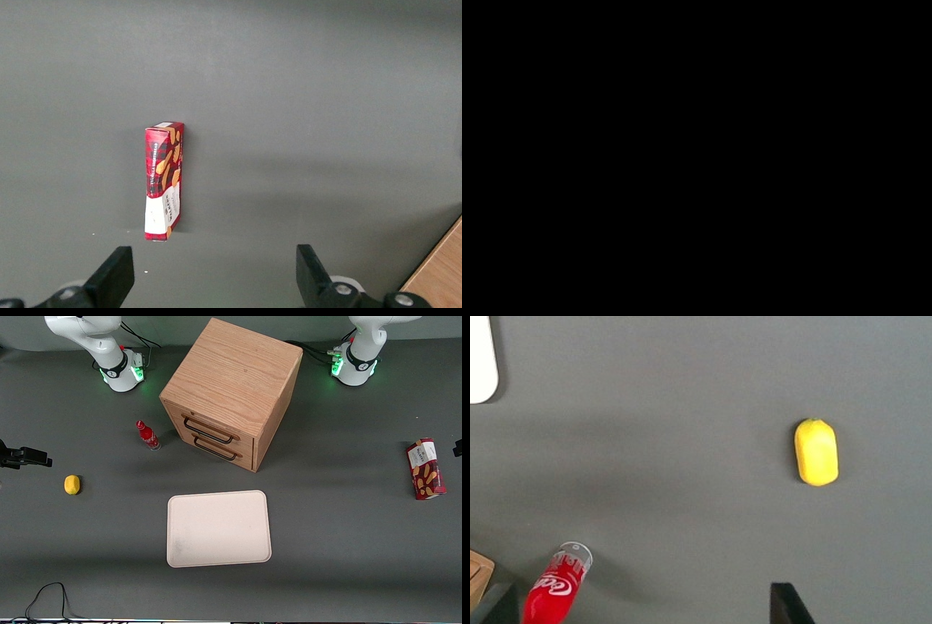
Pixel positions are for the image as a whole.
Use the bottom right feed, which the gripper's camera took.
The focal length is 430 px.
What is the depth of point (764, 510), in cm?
56.3
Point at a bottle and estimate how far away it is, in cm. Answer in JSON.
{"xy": [552, 602], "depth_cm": 49.1}
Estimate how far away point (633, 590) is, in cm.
61.8
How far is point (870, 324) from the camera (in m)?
0.484
